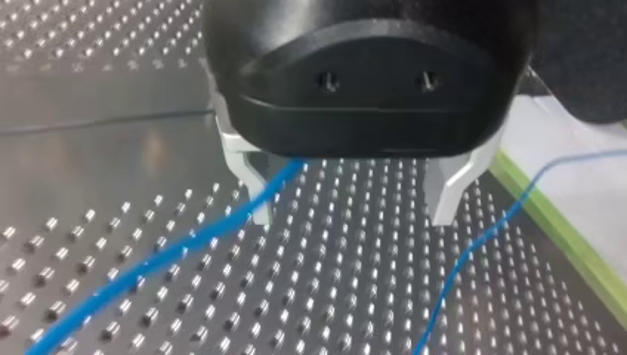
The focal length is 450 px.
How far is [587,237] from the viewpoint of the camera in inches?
18.41

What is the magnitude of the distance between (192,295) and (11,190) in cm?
11.7

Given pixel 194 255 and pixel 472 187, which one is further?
pixel 472 187

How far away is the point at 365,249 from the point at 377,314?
0.050 meters

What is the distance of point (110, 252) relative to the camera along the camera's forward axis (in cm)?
25.4

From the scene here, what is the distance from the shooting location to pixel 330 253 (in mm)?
317

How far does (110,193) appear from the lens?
27.6 centimetres

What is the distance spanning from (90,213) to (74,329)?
69mm

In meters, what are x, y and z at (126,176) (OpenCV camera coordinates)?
(-0.123, -0.009, 0.288)

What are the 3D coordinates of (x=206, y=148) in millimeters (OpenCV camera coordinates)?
(-82, -31, 329)

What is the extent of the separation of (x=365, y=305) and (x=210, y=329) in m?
0.105

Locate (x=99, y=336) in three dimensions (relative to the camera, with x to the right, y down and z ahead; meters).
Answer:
(-0.109, 0.072, 0.225)

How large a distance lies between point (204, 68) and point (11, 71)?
0.139 metres

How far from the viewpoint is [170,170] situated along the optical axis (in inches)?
11.99

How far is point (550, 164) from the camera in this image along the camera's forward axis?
1.745 ft

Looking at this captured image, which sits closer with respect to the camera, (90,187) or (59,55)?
(90,187)

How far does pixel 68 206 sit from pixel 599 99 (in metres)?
0.675

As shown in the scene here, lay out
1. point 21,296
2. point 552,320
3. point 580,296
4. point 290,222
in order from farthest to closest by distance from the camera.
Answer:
1. point 580,296
2. point 552,320
3. point 290,222
4. point 21,296

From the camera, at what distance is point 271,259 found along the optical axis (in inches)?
11.57

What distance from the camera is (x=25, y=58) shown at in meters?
0.313

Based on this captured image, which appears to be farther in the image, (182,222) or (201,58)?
(201,58)

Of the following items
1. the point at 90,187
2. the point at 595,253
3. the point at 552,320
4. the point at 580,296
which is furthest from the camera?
the point at 595,253

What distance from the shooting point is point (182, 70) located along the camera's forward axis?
0.370m
